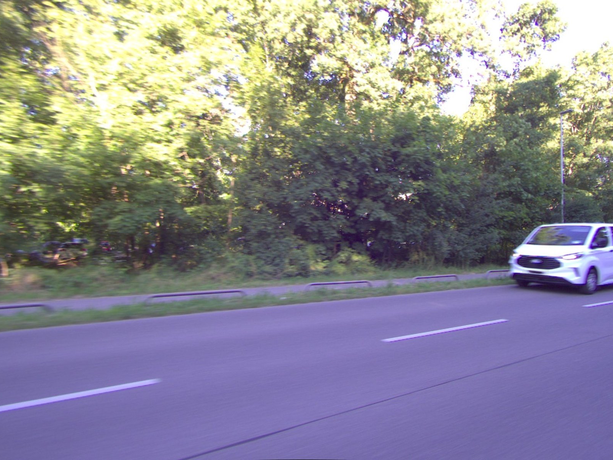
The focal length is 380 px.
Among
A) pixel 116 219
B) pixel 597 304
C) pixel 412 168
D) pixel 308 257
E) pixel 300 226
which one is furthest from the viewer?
pixel 300 226

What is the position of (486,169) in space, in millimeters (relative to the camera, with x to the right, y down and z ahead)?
(9807, -3165, 20628)

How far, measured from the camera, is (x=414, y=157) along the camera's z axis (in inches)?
557

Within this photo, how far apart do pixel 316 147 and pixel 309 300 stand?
7264 millimetres

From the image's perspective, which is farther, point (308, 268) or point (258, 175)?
point (258, 175)

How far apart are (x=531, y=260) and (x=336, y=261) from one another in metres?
6.65

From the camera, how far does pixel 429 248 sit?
17272 millimetres

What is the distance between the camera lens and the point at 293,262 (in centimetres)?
1432

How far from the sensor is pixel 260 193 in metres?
15.5

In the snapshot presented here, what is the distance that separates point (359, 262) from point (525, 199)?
449 inches

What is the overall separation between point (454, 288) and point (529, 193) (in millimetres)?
13895

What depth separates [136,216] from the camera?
11439 millimetres

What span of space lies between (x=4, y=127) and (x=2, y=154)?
2.46 ft

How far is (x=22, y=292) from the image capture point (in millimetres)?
9066

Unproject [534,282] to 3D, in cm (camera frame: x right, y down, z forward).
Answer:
(705, 157, 1170)

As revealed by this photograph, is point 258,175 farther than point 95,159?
Yes

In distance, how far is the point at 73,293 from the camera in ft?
30.7

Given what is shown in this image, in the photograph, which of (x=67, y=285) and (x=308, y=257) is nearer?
(x=67, y=285)

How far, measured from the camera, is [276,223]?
15542 mm

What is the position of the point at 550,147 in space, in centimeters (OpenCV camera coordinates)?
(1656, -541, 2568)

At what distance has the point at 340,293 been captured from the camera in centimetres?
891

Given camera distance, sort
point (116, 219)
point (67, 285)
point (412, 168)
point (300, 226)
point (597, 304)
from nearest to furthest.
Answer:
point (597, 304) → point (67, 285) → point (116, 219) → point (412, 168) → point (300, 226)

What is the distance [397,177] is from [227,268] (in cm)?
749
